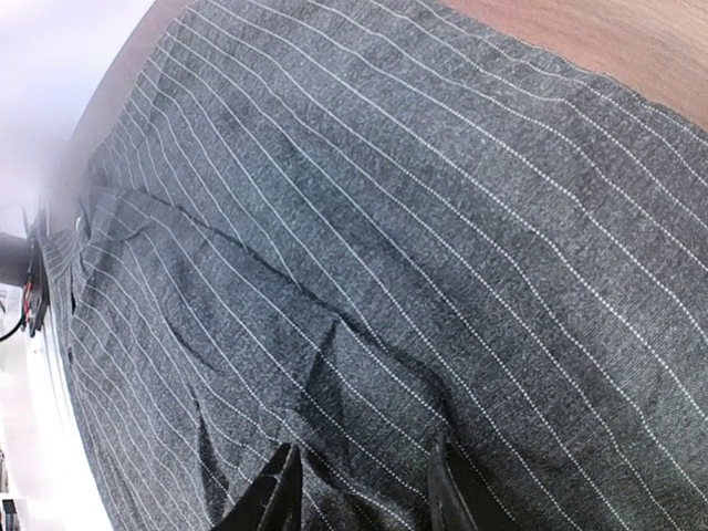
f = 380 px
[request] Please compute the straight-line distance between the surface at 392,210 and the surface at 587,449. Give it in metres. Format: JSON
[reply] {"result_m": 0.087}
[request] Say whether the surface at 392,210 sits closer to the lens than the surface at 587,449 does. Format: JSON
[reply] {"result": false}
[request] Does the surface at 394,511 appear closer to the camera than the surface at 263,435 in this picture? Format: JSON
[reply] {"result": true}
